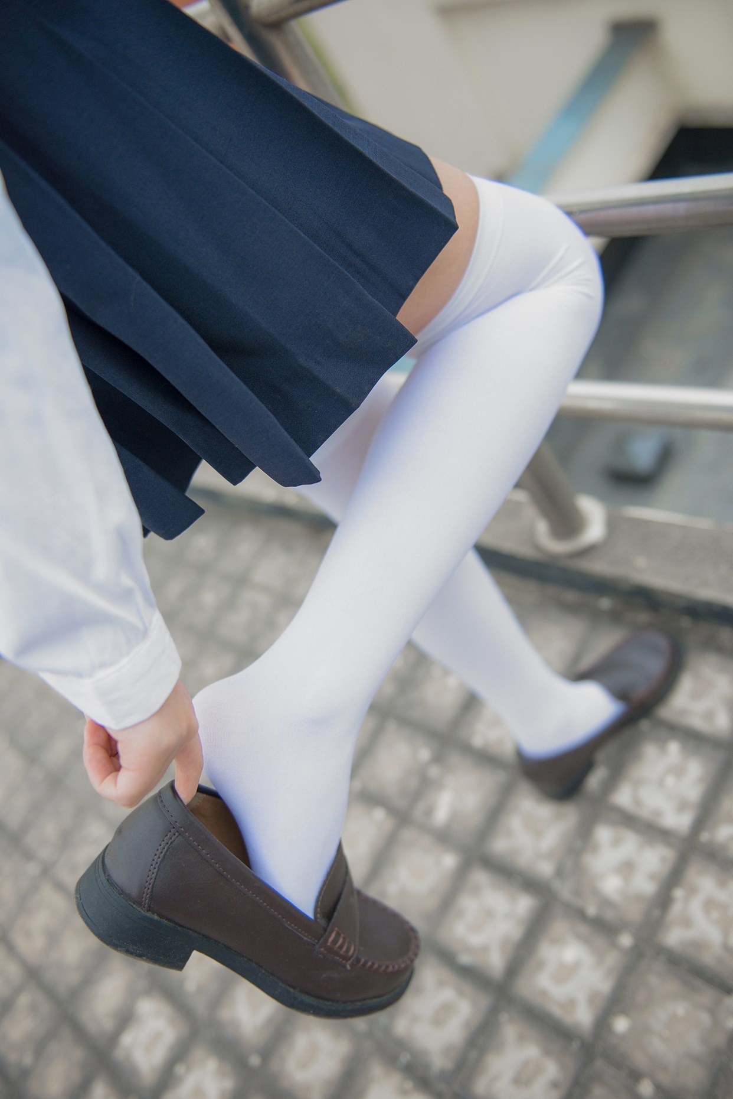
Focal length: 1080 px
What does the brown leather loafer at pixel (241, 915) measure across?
3.3 inches
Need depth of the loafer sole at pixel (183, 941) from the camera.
27.9 inches
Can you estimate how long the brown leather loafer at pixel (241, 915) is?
8.6 inches
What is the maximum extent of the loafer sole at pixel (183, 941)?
8.3 inches
